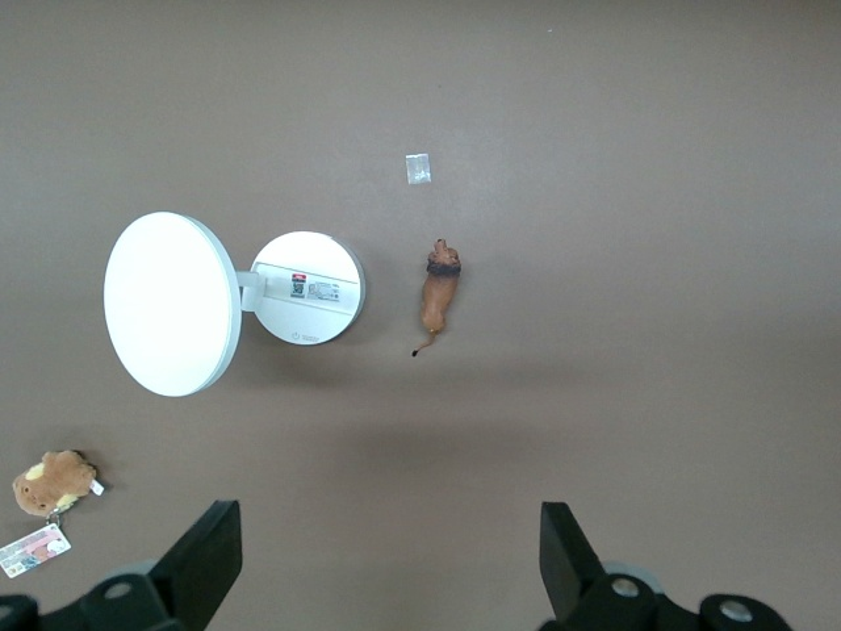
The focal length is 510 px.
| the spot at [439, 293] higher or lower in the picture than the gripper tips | higher |
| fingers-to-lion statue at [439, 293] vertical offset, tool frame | 6 cm up |
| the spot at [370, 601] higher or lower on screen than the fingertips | lower |
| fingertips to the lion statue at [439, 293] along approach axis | 34 cm |
